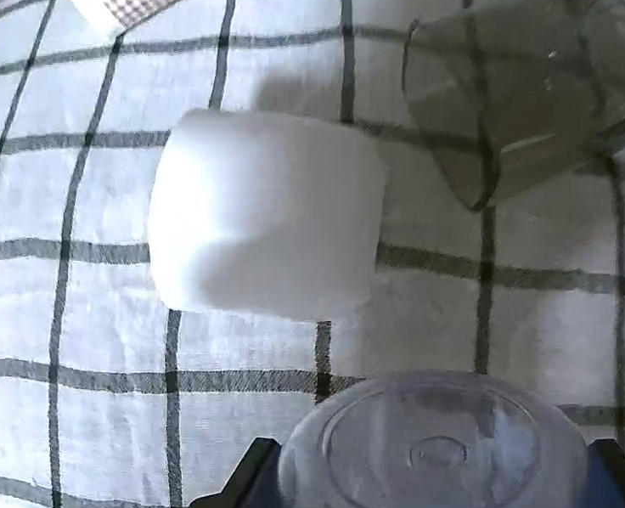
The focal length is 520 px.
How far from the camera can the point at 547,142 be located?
0.503ft

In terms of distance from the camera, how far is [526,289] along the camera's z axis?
18.7 cm

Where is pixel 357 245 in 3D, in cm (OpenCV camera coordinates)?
(1.3, -0.2, 14.8)

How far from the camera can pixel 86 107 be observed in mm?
238

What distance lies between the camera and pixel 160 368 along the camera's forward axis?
19.8 centimetres

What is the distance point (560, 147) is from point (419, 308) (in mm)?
78

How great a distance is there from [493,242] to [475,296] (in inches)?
0.91

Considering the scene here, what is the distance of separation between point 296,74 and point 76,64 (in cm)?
12.4

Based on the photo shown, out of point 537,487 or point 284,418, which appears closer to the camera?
point 537,487

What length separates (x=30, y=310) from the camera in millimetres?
213

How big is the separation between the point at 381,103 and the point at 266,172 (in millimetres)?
92

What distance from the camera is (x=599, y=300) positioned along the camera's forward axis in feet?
0.59

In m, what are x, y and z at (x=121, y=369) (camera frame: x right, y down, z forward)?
(-0.080, 0.044, 0.200)

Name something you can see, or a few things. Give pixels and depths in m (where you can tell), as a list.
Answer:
- smoky grey square glass [526, 86]
- white cup [267, 217]: 0.144 m
- checked cloth [16, 332]: 0.212 m

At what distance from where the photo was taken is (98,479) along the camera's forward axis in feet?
0.62

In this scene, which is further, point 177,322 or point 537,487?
point 177,322

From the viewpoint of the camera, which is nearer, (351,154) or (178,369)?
(351,154)

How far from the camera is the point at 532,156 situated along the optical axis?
15.7 cm
